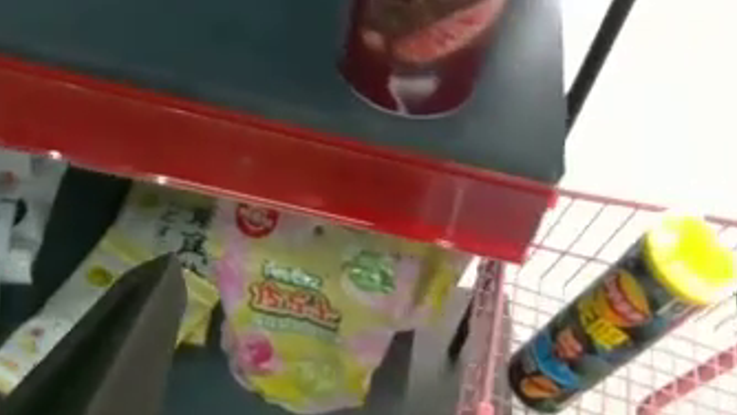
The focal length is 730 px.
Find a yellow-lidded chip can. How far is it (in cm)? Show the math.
Pixel: (616, 316)
Edges: (589, 285), (648, 348)
Apparent size = sqrt((648 - 589)^2 + (348 - 285)^2) = 86 px
Actual size: about 6.3 cm
Depth = focal length * actual size / apparent size = 730 * 6.3 / 86 = 53.5 cm
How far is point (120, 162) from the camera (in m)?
0.314
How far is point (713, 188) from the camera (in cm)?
187.6
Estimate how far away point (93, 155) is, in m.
0.313
